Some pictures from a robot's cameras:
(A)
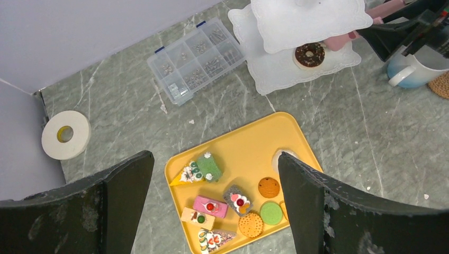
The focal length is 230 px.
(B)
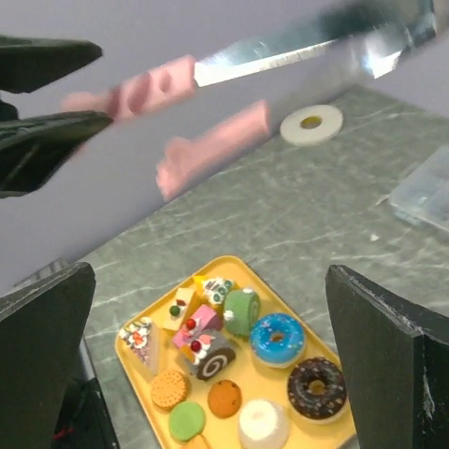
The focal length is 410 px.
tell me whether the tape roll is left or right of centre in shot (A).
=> left
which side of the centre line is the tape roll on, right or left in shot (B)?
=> right
